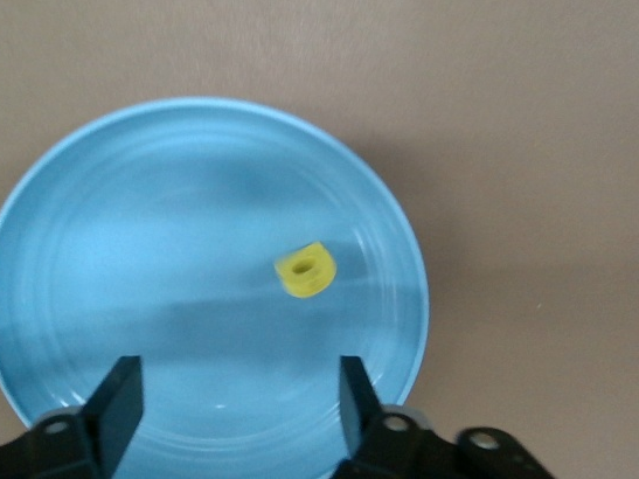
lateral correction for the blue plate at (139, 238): Left.
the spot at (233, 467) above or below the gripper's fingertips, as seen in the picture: Below.
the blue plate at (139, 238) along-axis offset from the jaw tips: 0.051 m.
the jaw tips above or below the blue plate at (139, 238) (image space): Below.
